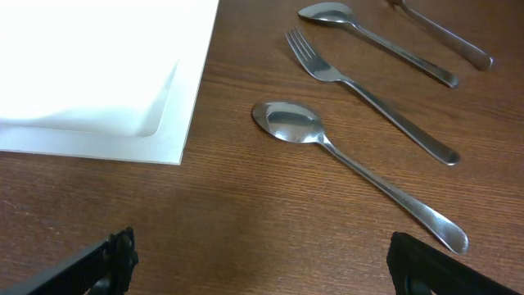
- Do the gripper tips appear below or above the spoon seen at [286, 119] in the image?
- below
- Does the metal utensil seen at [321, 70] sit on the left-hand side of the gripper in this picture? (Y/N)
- N
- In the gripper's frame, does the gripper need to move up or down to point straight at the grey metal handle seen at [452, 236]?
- down
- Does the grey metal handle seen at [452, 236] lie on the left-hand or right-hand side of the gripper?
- right
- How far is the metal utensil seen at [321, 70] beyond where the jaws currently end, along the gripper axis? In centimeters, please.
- 20.6 centimetres
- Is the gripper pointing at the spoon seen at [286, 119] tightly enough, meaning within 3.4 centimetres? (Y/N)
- Y
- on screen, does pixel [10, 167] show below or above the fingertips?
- above
